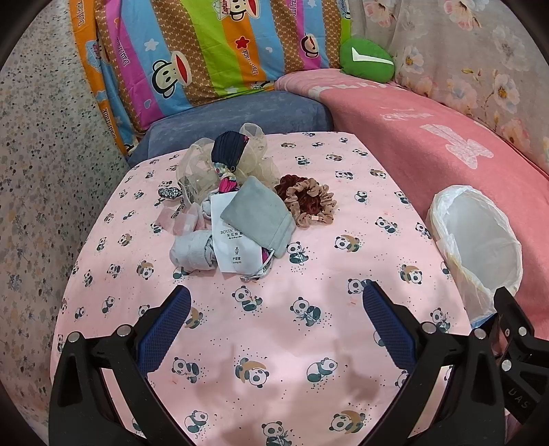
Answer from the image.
> What is the direct line distance between the grey wad at (194, 250) and the brown scrunchie at (305, 202)? Tell me briefly.
Roughly 0.170m.
> Say the depth of the white printed packet at (237, 250). Tell me briefly.
I'd estimate 0.262m.
> Is the grey pouch at (261, 214) small enough across to fit a 0.2m opening?
Yes
> From the camera's point of view, which is nearer: the green cushion at (365, 60) or the striped monkey-print pillow at (213, 51)? Tell me briefly.
It looks like the striped monkey-print pillow is nearer.
> Is the breadth of the brown scrunchie at (305, 202) smaller than 0.037m?
No
